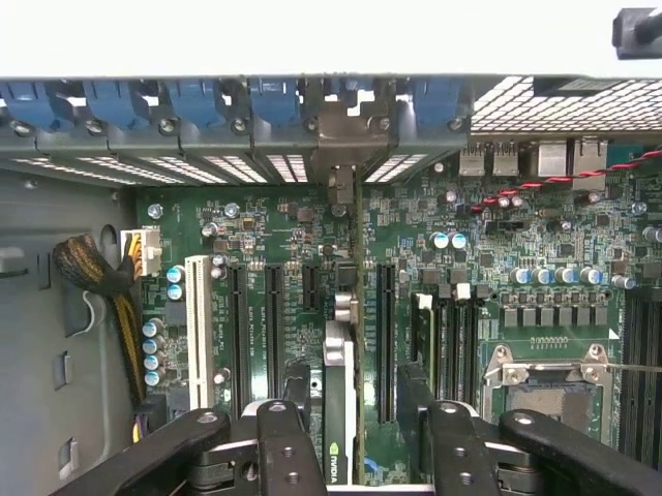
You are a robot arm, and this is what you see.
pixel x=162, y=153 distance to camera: 121 mm.
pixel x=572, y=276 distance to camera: 224 mm.
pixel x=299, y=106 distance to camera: 111 mm.
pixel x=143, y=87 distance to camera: 106 mm.
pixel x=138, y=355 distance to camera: 220 mm.
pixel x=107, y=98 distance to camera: 100 mm.
